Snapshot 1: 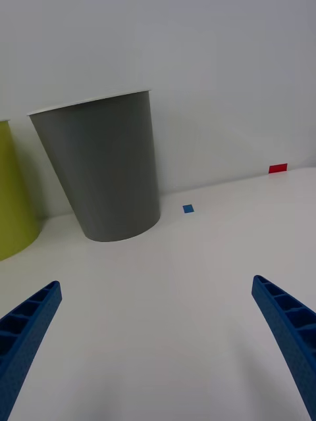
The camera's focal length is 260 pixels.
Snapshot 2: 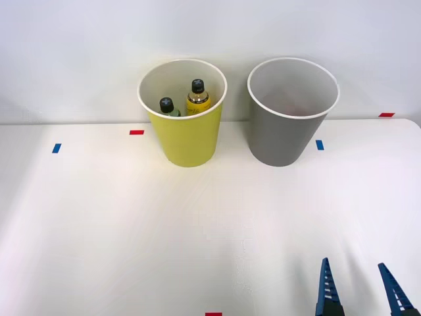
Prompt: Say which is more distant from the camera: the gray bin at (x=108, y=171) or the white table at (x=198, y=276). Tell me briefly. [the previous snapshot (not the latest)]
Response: It's the gray bin.

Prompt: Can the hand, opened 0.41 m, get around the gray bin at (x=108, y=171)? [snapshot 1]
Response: Yes.

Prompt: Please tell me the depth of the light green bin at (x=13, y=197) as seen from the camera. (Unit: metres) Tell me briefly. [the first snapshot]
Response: That's 0.461 m.

